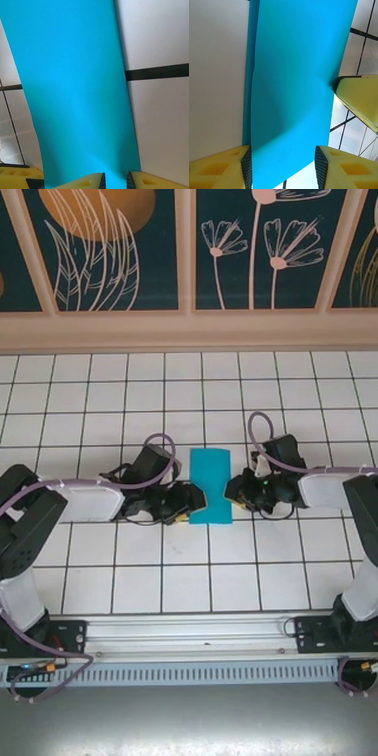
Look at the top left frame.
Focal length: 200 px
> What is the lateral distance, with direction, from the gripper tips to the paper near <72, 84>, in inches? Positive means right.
-0.9
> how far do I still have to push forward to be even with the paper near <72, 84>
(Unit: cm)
3.1
